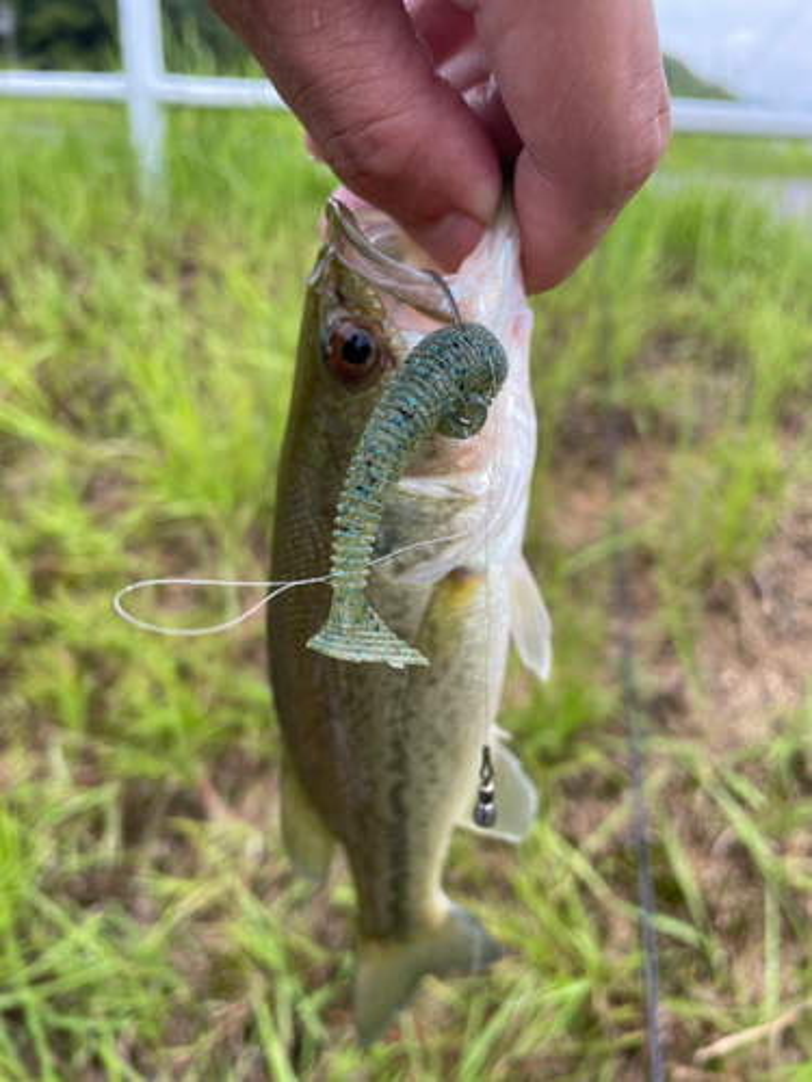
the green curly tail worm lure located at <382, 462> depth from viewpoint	0.14 metres
